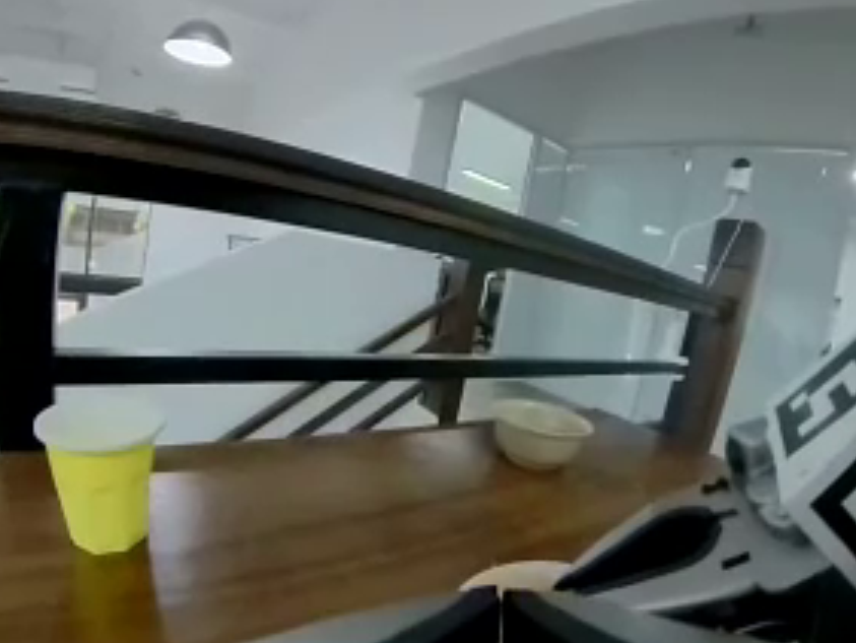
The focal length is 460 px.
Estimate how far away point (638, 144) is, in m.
3.663
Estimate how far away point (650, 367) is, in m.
1.150
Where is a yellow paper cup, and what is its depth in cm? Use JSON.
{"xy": [102, 440], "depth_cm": 20.4}
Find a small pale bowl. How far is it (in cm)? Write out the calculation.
Pixel: (540, 440)
Opposite edges: (495, 435), (592, 435)
Span in the image = 592 - 495 = 97 px
True span ≈ 10.6 cm
Depth = focal length · true span / span in the image = 460 · 10.6 / 97 = 50.3 cm
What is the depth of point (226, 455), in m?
0.373
